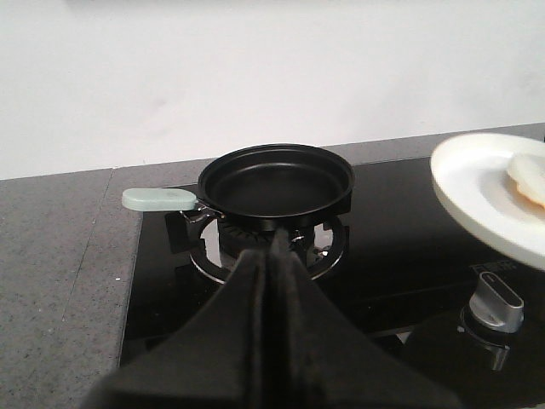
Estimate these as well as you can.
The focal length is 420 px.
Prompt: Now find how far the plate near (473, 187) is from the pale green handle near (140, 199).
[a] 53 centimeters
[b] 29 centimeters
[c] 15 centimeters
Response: b

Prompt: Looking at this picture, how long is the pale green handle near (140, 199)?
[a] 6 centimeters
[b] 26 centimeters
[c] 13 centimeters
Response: a

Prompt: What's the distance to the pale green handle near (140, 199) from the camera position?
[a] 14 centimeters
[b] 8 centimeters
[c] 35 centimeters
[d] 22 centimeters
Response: c

